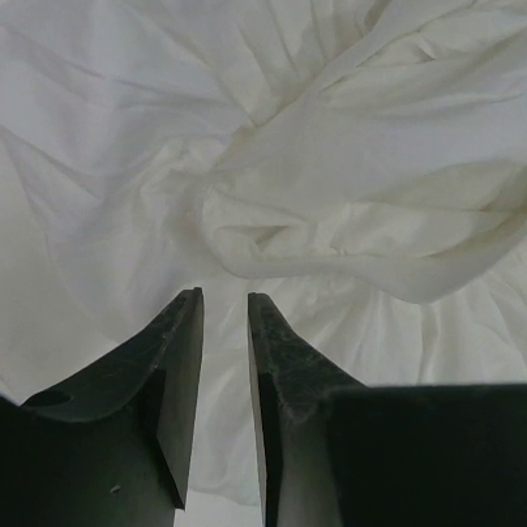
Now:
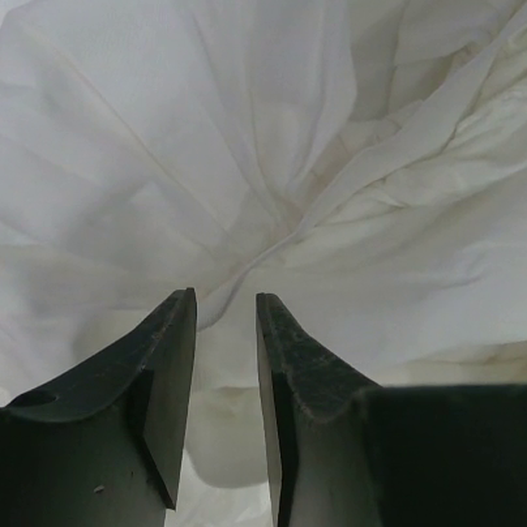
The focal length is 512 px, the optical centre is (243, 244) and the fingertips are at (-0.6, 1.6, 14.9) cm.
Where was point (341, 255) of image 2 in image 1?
[378, 92]
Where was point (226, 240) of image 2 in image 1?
[288, 65]
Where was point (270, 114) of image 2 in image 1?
out of view
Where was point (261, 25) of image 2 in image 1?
out of view
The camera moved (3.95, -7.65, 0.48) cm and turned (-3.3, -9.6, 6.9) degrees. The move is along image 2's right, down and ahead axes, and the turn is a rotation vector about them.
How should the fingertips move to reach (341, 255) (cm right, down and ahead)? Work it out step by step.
Same point in image 1: (378, 92)
Lens distortion: small
Without the rotation = (378, 92) rotated by (3.3, 9.6, -6.9) degrees = (455, 27)
Parallax in y = 27 − 255 = -228 px
Pixels from centre = 27 − 244 = -217 px
Depth = (focal length × move down − pixels from centre × move ahead) ÷ parallax = (512 × (-7.65) − (-217) × 0.48) ÷ (-228) = (-3916.8 − (-104.16)) ÷ (-228) = -3812.64 ÷ (-228) = 16.7 cm
Right of the camera = (x − centre x) × depth ÷ focal length = (341 − 243) × 16.7 ÷ 512 = 3.2 cm
Down from the camera = (y − centre y) × depth ÷ focal length = (255 − 244) × 16.7 ÷ 512 = 0.4 cm
From the fingertips = (right, down, depth) − fingertips = (3.2, 0.4, 16.7) − (-0.6, 1.6, 14.9) = (3.8, -1.2, 1.8) cm
Between the fingers? no
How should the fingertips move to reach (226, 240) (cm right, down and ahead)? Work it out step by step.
Same point in image 1: (288, 65)
Lens distortion: small
Without the rotation = (288, 65) rotated by (3.3, 9.6, -6.9) degrees = (353, 16)
Parallax in y = 16 − 240 = -224 px
Pixels from centre = 16 − 244 = -228 px
Depth = (focal length × move down − pixels from centre × move ahead) ÷ parallax = (512 × (-7.65) − (-228) × 0.48) ÷ (-224) = (-3916.8 − (-109.44)) ÷ (-224) = -3807.36 ÷ (-224) = 17.0 cm
Right of the camera = (x − centre x) × depth ÷ focal length = (226 − 243) × 17.0 ÷ 512 = -0.6 cm
Down from the camera = (y − centre y) × depth ÷ focal length = (240 − 244) × 17.0 ÷ 512 = -0.1 cm
From the fingertips = (right, down, depth) − fingertips = (-0.6, -0.1, 17.0) − (-0.6, 1.6, 14.9) = (0.0, -1.7, 2.1) cm
Between the fingers? no
